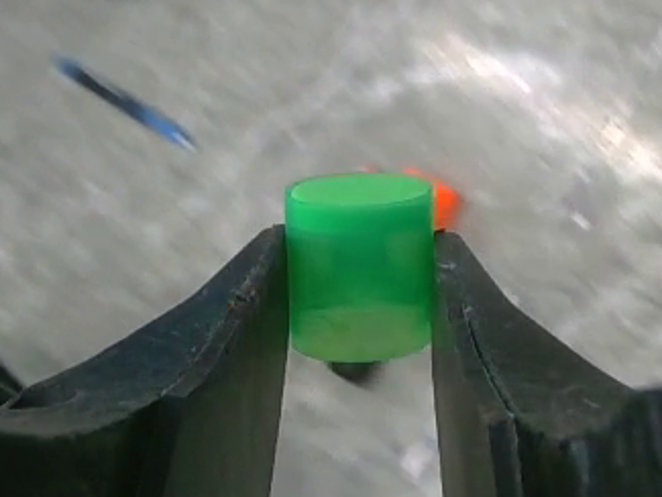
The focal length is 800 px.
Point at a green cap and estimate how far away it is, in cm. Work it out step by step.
Position in the image: (359, 265)
Opposite edges: (358, 174), (363, 361)
Apparent size = √((363 - 358)² + (361 - 174)²) = 187 px
Real size ≈ 3.3 cm
Distance from the camera = focal length × real size / apparent size = 800 × 3.3 / 187 = 14.1 cm
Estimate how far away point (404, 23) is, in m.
0.418
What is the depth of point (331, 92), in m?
0.429
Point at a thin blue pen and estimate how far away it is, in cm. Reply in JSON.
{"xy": [125, 102], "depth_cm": 48.4}
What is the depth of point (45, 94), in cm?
51.6
